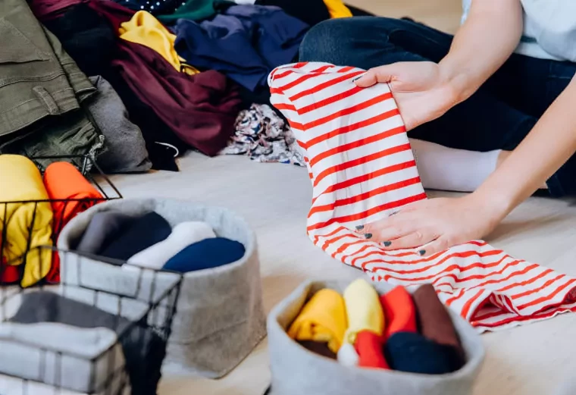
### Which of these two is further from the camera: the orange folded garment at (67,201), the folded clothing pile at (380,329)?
the orange folded garment

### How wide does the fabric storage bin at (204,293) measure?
~9.5 in

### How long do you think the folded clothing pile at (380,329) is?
~7.5 in

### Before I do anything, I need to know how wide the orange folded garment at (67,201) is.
~3.1 in

